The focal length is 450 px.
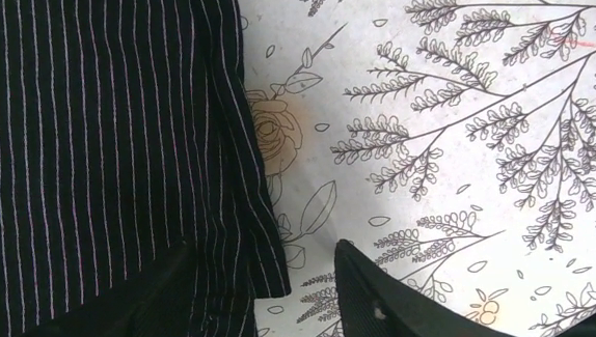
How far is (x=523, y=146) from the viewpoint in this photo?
149mm

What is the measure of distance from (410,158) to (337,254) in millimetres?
40

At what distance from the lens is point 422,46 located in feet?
0.48

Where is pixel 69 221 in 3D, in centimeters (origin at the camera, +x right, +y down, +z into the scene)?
(-8.0, 1.9, 15.0)

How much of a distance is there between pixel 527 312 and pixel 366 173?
0.07 metres

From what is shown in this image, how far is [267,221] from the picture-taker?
15.2cm

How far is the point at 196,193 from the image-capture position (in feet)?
0.49

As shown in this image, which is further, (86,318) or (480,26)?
(480,26)

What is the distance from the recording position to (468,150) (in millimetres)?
149

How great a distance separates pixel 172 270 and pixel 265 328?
0.06m

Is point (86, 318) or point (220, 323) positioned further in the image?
point (220, 323)

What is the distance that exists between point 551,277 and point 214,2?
14.5cm

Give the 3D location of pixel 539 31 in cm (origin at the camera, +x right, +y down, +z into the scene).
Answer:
(7.5, -4.3, 14.5)

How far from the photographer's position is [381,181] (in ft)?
0.49

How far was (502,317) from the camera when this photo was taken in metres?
0.15

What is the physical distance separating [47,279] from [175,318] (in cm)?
7.3

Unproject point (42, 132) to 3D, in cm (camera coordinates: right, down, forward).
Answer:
(-8.7, -1.2, 14.7)

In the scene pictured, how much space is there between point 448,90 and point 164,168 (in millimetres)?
96

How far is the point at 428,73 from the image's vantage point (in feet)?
0.48

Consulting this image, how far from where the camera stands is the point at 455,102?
14.8 cm
